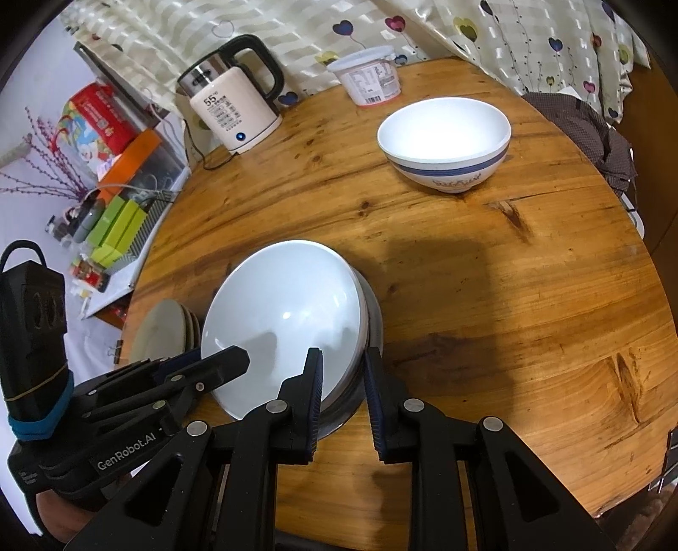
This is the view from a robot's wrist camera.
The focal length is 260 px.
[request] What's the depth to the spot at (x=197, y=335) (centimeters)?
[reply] 24.1
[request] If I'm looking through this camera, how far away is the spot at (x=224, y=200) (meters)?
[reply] 0.393
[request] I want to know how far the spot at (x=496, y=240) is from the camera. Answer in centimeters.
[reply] 16.9
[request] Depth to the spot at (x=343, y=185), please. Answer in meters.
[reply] 0.272
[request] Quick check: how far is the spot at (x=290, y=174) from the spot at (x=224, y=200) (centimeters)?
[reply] 13.9
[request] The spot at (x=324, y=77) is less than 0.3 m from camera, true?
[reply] No.
